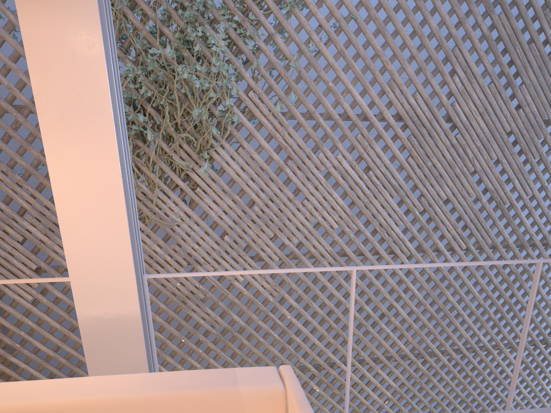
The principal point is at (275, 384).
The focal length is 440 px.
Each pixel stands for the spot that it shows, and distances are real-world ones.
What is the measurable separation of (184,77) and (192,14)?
11.9 inches

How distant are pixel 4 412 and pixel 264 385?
1.47 ft

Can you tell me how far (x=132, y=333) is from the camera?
1.10 m

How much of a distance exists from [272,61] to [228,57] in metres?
0.38

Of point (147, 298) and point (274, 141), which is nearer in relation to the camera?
point (147, 298)

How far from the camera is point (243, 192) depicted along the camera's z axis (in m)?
2.57

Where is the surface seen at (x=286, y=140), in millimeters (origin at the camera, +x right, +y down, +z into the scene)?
(62, -1363, 2475)

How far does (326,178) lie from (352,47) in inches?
65.0

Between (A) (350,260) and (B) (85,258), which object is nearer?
(B) (85,258)

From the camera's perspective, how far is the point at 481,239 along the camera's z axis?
119 inches

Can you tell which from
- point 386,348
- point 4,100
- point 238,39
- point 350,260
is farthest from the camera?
point 386,348

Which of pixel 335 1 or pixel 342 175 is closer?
pixel 342 175

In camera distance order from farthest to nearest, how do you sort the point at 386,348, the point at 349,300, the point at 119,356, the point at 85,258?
the point at 349,300 → the point at 386,348 → the point at 119,356 → the point at 85,258

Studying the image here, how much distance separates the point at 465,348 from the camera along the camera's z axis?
3.52 m

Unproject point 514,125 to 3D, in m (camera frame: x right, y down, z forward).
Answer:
(1.49, -1.62, 2.77)

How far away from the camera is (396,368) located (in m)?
3.31

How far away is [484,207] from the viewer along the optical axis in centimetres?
294

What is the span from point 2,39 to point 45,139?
1.77 meters

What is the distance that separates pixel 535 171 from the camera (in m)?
2.93

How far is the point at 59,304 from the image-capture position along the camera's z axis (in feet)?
12.8

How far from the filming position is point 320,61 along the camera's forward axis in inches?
137

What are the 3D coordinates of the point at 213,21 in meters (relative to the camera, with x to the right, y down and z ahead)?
(-0.31, -1.83, 2.23)

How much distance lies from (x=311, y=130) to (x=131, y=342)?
1982 millimetres
